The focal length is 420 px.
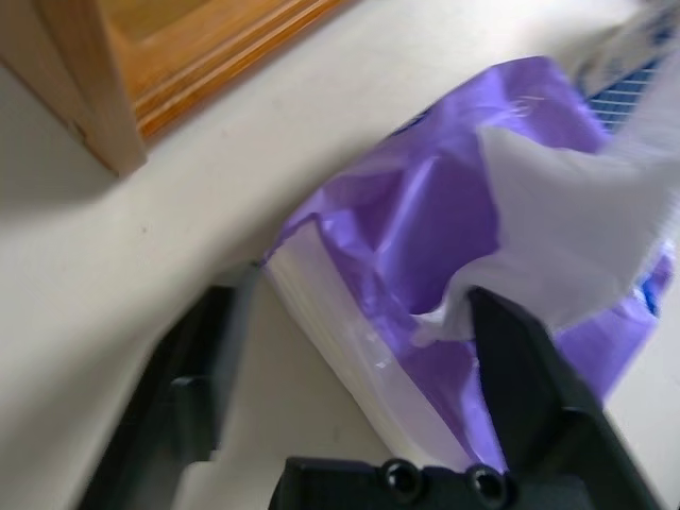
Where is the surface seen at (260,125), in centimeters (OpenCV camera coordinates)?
(-3.2, -5.3, 16.8)

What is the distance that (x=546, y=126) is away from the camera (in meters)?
0.143

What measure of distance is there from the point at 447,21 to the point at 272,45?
0.100 meters

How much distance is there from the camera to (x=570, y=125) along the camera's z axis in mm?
144

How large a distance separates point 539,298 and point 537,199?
0.085 feet

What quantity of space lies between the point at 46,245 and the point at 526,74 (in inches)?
6.78

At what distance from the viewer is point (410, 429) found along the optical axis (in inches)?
4.64

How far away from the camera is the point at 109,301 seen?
135 millimetres

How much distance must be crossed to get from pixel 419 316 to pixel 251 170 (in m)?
0.089

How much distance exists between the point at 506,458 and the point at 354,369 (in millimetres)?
46

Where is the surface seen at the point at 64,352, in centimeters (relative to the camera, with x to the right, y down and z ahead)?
(-8.6, 3.0, 12.8)

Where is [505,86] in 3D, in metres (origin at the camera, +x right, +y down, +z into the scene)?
(0.056, -0.058, 0.141)

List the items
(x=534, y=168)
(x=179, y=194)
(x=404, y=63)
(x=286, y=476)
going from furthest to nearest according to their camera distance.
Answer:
(x=404, y=63)
(x=179, y=194)
(x=534, y=168)
(x=286, y=476)

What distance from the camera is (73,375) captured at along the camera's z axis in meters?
0.127

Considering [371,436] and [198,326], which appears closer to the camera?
[198,326]

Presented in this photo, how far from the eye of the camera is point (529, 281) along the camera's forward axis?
106 mm

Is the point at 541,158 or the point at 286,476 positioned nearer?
the point at 286,476

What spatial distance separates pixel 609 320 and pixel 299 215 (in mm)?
98

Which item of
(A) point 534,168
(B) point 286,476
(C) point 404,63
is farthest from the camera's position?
(C) point 404,63

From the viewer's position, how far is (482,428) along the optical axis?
0.107 metres

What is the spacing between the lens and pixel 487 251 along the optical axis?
0.387 feet

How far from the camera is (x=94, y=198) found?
5.60 inches

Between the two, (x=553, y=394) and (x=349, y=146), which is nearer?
(x=553, y=394)
